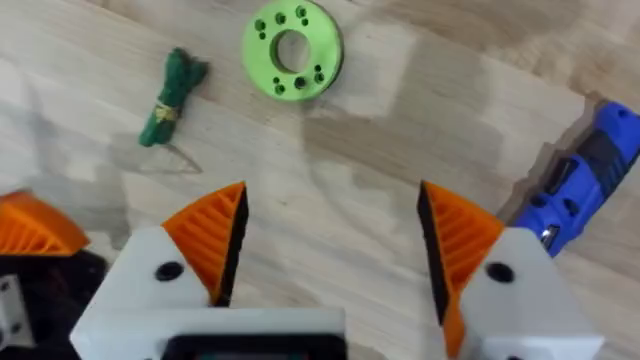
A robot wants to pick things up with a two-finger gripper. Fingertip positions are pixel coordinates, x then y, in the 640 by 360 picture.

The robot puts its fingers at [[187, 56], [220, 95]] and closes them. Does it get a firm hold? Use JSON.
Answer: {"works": false, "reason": "finger_hits_object"}

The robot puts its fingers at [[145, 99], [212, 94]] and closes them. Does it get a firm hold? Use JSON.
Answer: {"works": true}

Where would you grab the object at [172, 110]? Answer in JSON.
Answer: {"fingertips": [[156, 88], [190, 112]]}

